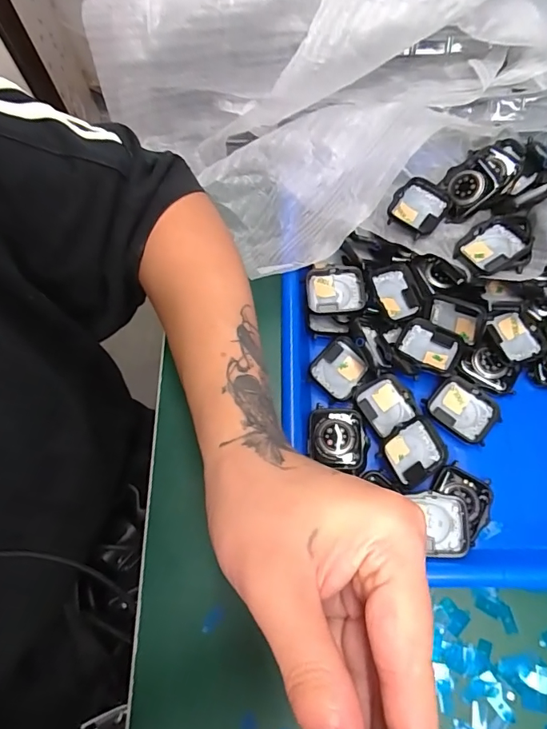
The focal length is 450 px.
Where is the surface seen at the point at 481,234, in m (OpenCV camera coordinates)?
(0.154, -0.096, 0.334)

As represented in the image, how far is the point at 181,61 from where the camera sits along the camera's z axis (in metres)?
0.34

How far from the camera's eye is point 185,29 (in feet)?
1.03

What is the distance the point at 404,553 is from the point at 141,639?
0.21 metres

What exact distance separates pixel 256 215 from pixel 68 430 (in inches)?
8.73

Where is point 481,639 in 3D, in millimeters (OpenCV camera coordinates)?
(125, 166, 271)

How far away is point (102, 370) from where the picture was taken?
0.39 metres

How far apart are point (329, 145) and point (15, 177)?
0.23 m

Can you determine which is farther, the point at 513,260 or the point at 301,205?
the point at 301,205

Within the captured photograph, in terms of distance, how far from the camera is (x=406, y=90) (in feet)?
1.15

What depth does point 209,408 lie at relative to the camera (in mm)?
215

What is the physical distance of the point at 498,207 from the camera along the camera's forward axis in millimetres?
342

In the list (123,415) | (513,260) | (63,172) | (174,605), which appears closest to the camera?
(63,172)

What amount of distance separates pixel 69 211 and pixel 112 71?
13.4 centimetres

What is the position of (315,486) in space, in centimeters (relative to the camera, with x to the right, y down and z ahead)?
(1.6, 4.6, 17.0)

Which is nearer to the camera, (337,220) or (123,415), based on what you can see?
(337,220)

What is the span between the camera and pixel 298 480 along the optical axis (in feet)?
0.57

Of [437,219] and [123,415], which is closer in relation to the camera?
[437,219]

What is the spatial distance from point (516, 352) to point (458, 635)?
0.19 meters

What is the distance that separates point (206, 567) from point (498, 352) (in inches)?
9.89

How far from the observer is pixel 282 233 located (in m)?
0.36

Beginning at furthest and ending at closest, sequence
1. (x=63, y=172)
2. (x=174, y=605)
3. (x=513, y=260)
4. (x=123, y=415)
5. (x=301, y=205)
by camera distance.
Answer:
(x=123, y=415)
(x=301, y=205)
(x=513, y=260)
(x=174, y=605)
(x=63, y=172)

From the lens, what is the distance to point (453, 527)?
11.01 inches
